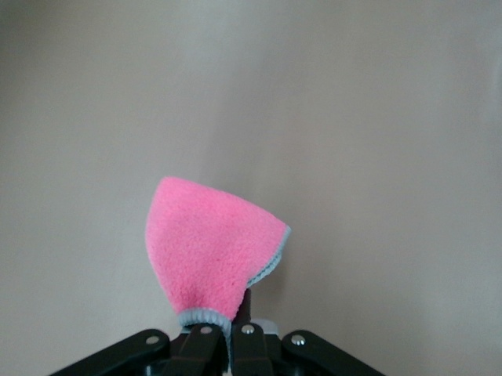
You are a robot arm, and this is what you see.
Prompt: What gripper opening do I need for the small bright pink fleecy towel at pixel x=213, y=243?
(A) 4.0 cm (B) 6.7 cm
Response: B

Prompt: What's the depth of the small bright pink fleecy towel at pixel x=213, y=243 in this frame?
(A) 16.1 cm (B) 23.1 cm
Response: A

